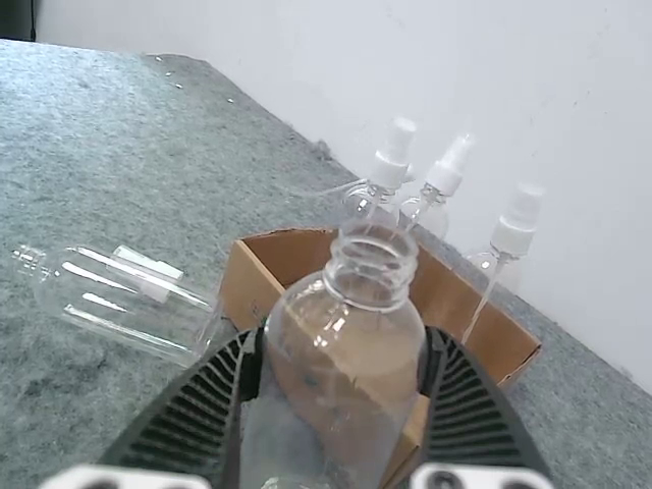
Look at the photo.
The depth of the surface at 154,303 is 288 mm.
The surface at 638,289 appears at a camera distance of 414 mm.
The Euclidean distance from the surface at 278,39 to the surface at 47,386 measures 542 mm.
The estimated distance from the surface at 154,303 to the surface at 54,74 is 366 mm.
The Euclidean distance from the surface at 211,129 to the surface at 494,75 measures 316 mm.
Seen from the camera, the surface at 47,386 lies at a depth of 222 mm.
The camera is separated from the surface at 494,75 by 459 mm.
